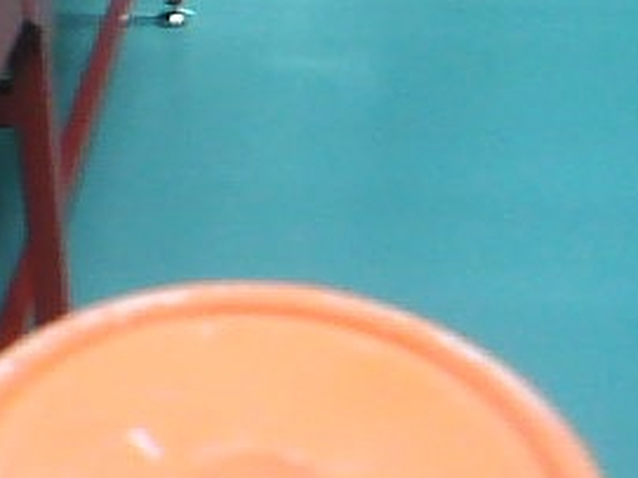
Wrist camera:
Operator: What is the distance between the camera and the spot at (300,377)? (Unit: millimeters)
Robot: I'd say 93 mm.
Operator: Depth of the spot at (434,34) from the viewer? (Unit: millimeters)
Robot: Its depth is about 2495 mm.
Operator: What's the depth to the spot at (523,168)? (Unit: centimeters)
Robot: Its depth is about 212.6 cm.
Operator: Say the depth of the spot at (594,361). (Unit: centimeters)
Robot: The depth is 174.4 cm.
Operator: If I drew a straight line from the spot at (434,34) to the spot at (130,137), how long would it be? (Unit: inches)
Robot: approx 29.0 in
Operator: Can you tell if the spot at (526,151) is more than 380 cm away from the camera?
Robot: no
